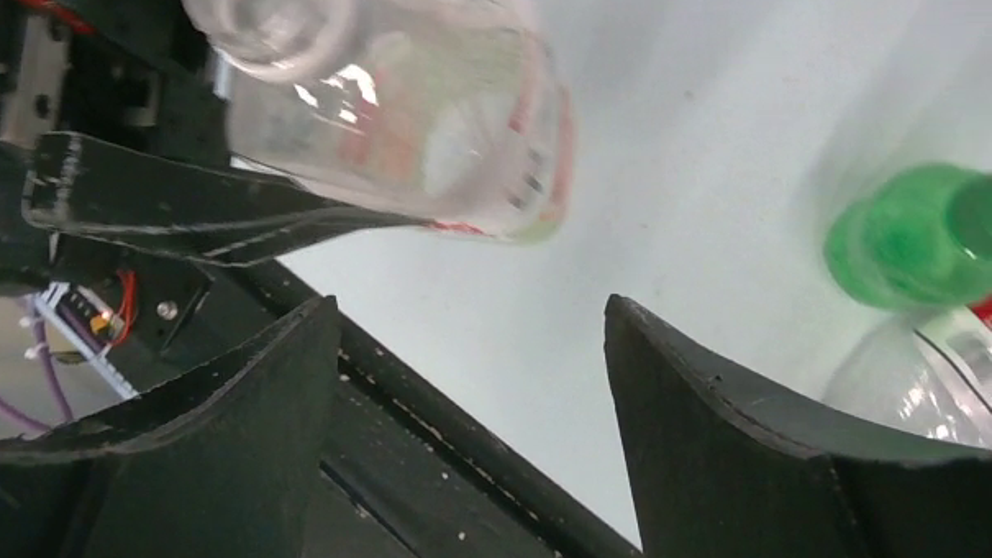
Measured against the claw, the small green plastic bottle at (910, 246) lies right.
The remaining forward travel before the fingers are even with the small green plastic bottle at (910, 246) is 8 centimeters.
